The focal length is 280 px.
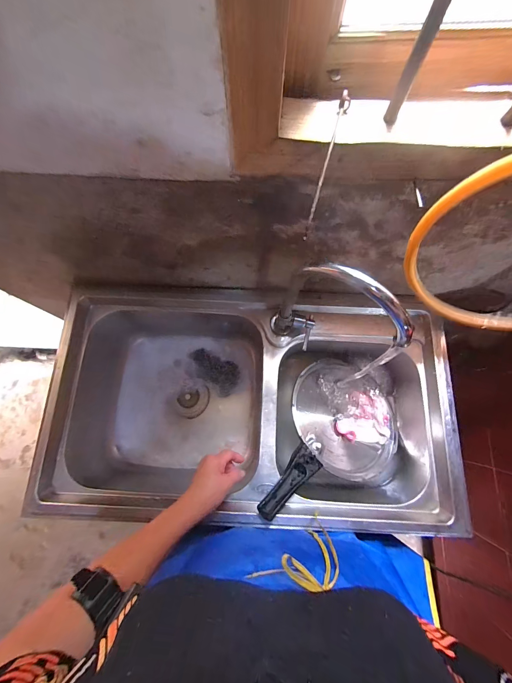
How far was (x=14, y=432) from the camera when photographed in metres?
1.321

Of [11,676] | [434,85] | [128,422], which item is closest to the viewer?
[11,676]

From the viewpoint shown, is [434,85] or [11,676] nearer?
[11,676]

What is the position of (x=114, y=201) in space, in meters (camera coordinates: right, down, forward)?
(-0.184, -0.181, 0.355)

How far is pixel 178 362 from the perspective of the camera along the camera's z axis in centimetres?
73.2

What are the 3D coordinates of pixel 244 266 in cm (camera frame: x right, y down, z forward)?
(-2.2, -14.1, 51.7)

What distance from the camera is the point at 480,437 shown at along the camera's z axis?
81.1 centimetres

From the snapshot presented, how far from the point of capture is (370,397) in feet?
2.215

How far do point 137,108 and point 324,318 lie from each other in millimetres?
456

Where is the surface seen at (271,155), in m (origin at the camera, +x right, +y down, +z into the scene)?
(0.017, -0.197, 0.290)

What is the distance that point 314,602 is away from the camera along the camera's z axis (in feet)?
0.846

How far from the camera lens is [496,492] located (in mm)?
765

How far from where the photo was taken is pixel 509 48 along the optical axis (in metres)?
0.269

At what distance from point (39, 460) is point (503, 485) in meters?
1.100

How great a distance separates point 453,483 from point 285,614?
42.2cm

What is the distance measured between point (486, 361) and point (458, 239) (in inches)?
21.13

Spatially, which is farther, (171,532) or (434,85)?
(171,532)

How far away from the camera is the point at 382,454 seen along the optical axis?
24.98 inches

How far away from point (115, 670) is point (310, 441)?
44.0cm

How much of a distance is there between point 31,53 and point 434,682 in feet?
1.862

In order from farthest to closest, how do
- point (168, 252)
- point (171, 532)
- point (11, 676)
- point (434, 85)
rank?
point (168, 252), point (171, 532), point (434, 85), point (11, 676)

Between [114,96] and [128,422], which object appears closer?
[114,96]

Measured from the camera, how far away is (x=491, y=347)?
0.753 m
